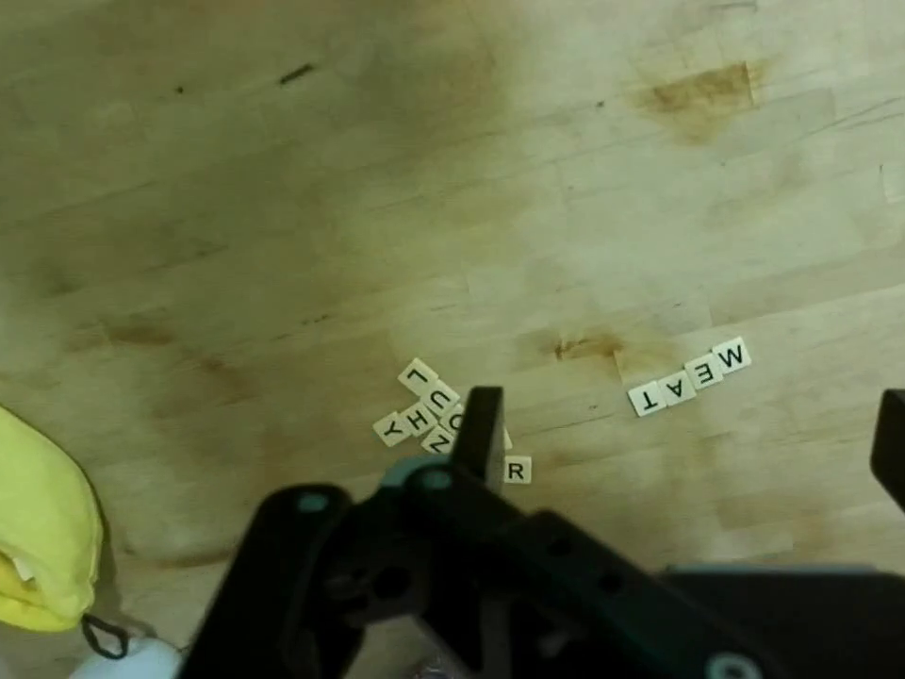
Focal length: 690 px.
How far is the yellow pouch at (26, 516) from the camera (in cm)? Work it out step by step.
Real size ≈ 13.3 cm
Edges: (26, 423), (26, 629)
Apparent size = 629 - 423 = 206 px
Depth = focal length · real size / apparent size = 690 · 13.3 / 206 = 44.5 cm
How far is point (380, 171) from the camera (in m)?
0.39
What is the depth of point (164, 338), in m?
0.43
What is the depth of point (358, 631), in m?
0.11
